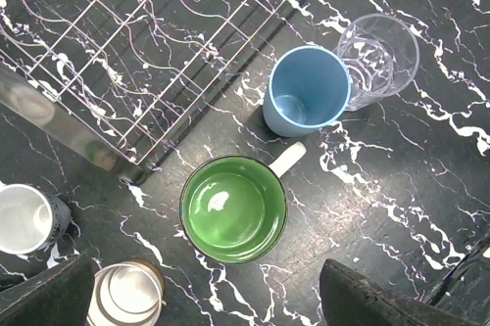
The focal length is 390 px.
Between the claim that the blue tumbler near (308, 93) is further left than the mug near (24, 218) and the claim that the mug near (24, 218) is further left than the blue tumbler near (308, 93), which is correct, the first claim or the second claim? the second claim
If this shot were printed on clear film and looked at from the back, would the blue tumbler near (308, 93) appear on the left or right of the mug near (24, 218)? left
Suppose two grippers wait at opposite side edges of the image. Which one, right or left, has the shorter reach to the dish rack near (133, 54)? left
